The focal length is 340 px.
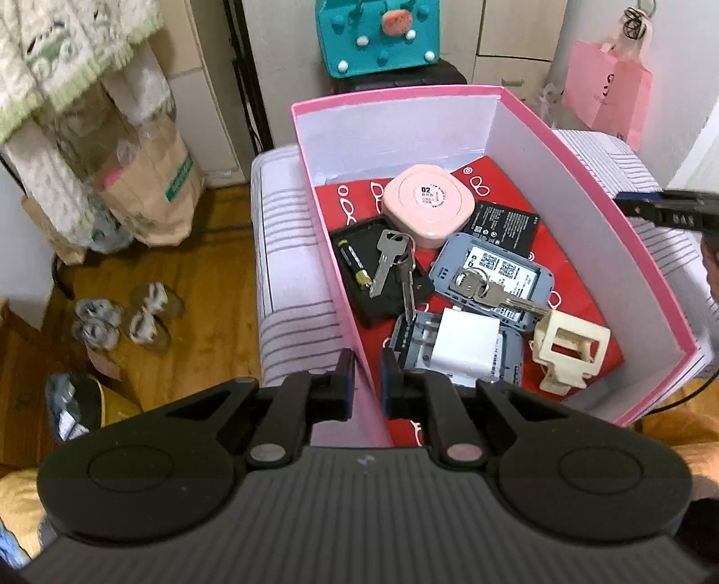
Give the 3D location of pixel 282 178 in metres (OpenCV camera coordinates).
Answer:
(-0.086, -0.109, 0.350)

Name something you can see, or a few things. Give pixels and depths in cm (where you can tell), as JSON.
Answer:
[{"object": "pink box", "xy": [665, 287]}, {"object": "black battery", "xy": [502, 223], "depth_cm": 28.4}, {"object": "white charger", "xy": [468, 345], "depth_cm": 21.1}, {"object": "pink bag", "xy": [606, 85], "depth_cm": 67.1}, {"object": "pink round case", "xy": [428, 204], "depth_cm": 28.4}]

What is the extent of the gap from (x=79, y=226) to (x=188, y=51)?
2.089ft

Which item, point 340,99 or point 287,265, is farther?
point 287,265

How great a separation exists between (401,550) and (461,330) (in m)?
0.191

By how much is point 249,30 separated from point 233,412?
0.993 m

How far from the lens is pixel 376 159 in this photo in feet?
1.039

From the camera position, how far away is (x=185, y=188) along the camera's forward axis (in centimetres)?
94.4

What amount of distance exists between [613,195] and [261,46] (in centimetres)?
92.2

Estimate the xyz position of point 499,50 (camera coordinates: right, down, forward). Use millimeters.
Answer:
(481, -787, 894)

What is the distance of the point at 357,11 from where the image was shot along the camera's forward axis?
59.0 cm

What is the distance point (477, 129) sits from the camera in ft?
1.028

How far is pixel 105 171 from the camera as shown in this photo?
78.0 cm

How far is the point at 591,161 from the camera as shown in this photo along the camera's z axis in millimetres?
392

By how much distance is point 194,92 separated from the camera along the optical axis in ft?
2.998

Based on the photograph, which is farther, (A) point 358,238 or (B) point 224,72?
(B) point 224,72

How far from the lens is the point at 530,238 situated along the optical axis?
0.268 metres

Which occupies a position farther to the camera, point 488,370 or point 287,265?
point 287,265
